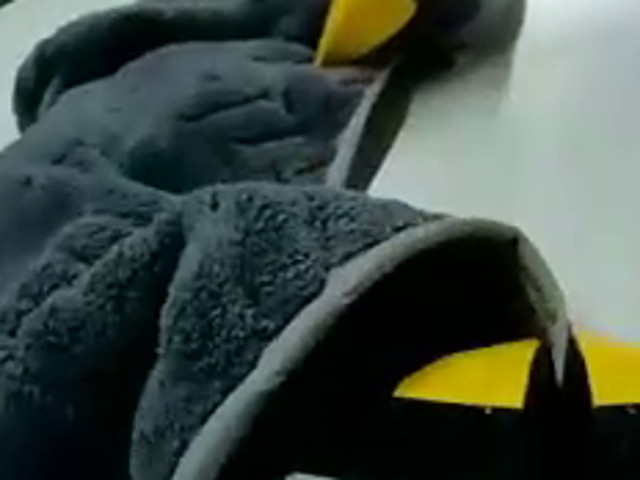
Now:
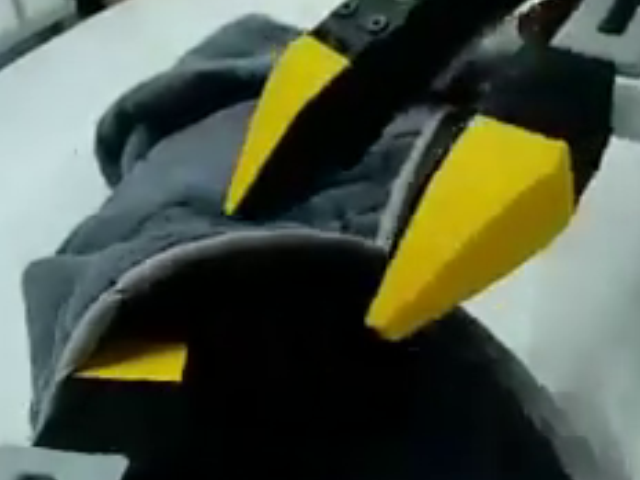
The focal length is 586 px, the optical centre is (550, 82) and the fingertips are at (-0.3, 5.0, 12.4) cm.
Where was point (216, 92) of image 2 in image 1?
[141, 34]
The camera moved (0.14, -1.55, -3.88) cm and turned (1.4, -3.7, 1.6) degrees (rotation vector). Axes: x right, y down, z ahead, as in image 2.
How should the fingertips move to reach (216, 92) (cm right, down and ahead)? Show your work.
Match in image 1: (141, 34)
Lens distortion: too large to triangulate
Depth ~ 25.9 cm
Right of the camera ~ -16.7 cm
Down from the camera ~ 0.5 cm
Offset = (right, down, depth) - fingertips = (-16.7, 0.5, 25.9) - (-0.3, 5.0, 12.4) = (-16.4, -4.5, 13.5) cm
Between the fingers? no
